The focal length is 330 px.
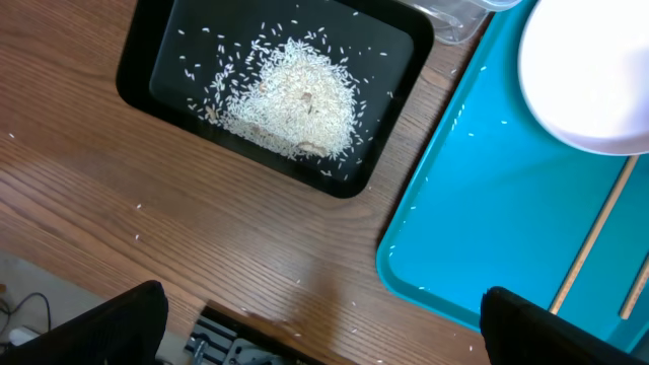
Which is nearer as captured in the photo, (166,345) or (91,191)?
(91,191)

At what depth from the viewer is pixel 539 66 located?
1.048 feet

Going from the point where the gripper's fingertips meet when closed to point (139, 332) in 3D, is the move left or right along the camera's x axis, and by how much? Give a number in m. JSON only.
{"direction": "left", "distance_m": 0.046}

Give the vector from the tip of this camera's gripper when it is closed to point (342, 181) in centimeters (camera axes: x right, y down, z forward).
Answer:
(1.9, -3.6, 26.4)

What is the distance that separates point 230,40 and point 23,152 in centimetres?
28.2

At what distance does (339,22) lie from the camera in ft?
1.073

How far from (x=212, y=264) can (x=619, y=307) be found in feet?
1.529

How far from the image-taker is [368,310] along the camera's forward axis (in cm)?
39.1

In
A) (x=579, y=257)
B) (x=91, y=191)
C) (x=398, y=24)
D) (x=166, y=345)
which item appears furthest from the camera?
(x=166, y=345)

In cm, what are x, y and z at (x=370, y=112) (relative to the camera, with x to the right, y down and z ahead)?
(4.6, -7.4, 34.2)

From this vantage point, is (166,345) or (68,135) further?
(166,345)

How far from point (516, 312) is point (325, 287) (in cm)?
32.6

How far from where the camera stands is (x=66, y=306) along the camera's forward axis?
0.418 m

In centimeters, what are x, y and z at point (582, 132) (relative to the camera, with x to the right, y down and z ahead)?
(25.6, -5.1, 32.5)

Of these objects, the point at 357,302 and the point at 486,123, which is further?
the point at 357,302

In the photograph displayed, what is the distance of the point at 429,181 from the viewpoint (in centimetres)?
35.3

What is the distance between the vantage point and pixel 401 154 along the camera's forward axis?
1.154ft

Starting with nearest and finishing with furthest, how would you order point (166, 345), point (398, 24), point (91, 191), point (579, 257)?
point (398, 24) → point (579, 257) → point (91, 191) → point (166, 345)

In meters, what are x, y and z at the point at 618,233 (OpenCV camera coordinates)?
(0.313, 0.053, 0.349)

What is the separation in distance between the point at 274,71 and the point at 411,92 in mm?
143

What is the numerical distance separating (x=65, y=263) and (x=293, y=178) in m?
0.312

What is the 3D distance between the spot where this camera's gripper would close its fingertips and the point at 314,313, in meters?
0.326

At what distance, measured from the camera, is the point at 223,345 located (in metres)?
0.389

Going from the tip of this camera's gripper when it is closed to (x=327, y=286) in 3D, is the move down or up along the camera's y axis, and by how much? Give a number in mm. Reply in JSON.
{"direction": "down", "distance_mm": 87}

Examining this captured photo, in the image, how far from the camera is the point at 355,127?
1.132 feet

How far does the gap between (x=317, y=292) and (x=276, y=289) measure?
5.0cm

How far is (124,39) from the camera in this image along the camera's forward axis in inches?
13.65
